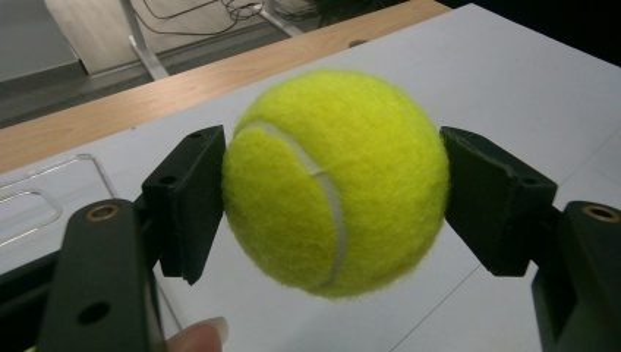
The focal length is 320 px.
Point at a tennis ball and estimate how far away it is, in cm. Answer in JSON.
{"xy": [334, 167], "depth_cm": 7.9}
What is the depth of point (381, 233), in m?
0.082
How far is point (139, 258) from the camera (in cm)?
6.1
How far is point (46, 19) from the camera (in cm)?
132.8
